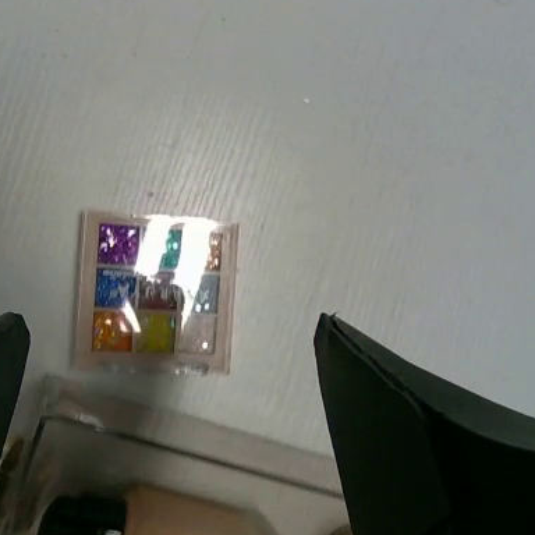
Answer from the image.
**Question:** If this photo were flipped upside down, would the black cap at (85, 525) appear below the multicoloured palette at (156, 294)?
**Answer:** No

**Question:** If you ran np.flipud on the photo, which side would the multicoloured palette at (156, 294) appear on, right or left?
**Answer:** Left

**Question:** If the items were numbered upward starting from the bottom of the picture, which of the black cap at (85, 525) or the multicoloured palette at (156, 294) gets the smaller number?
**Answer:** The black cap

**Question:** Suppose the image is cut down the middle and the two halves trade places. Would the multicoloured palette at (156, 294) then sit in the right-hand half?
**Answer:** Yes

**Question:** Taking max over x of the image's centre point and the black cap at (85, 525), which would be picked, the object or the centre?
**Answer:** The centre

